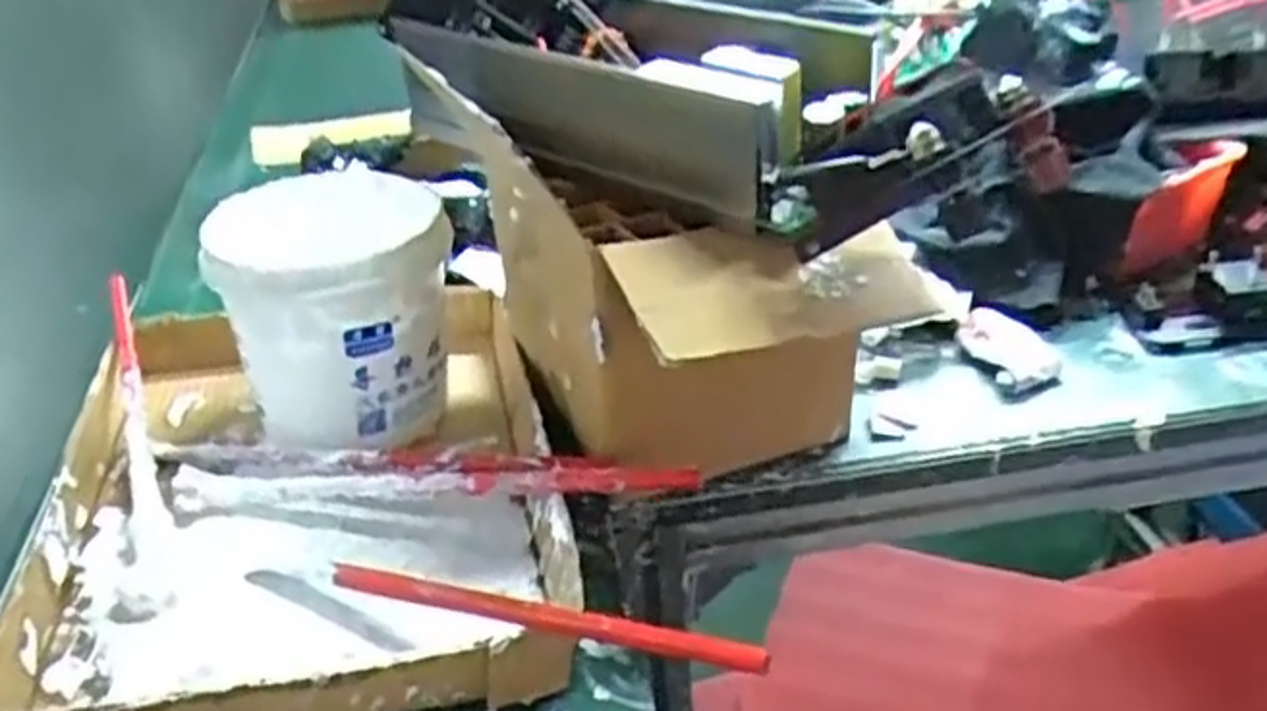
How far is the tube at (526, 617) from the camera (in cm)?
44.0
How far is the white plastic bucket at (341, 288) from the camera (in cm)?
60.7
